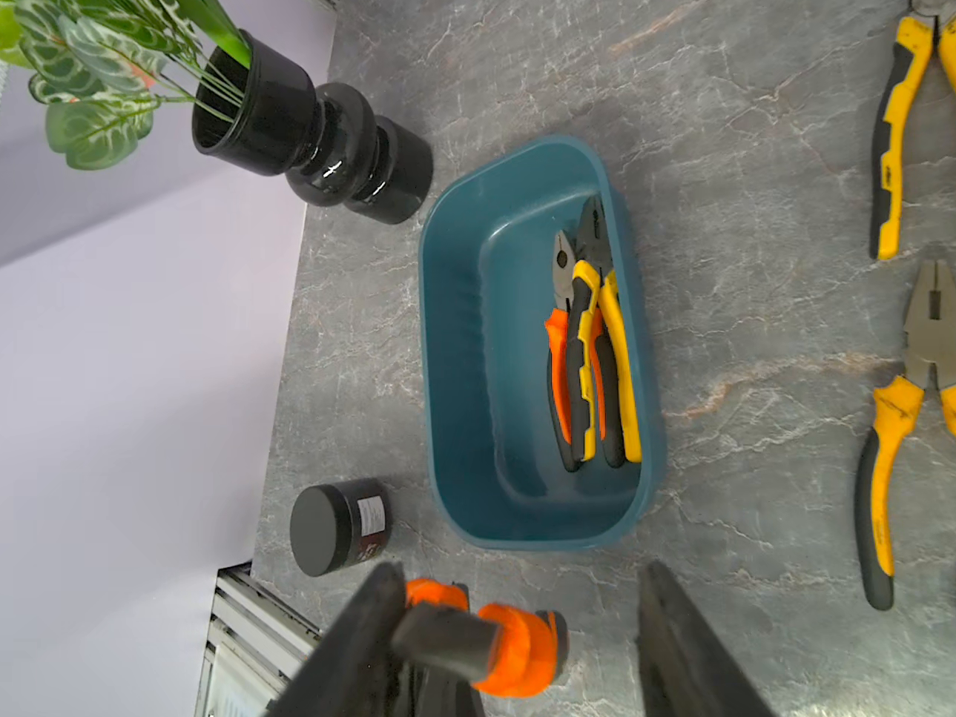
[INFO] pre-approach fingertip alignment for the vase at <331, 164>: left 6.2 inches; up 0.2 inches
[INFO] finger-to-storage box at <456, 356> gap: 11.6 inches
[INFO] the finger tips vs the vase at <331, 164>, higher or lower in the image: lower
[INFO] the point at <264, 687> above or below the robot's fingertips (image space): below
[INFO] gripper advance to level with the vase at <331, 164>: 14.2 inches
